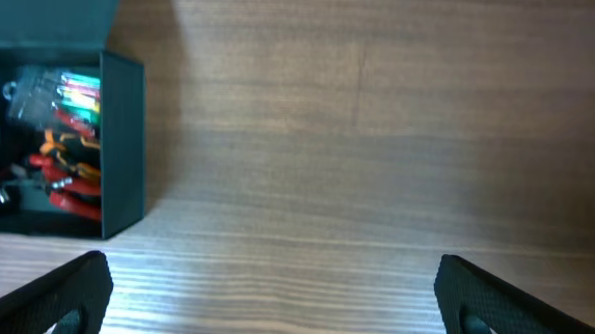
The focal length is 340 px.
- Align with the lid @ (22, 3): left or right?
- left
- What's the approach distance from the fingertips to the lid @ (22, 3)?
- approximately 28.0 centimeters
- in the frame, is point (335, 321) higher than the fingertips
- no
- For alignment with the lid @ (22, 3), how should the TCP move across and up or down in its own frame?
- 24.7 centimeters to the left, 6.3 centimeters up
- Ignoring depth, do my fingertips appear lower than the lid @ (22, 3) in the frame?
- yes
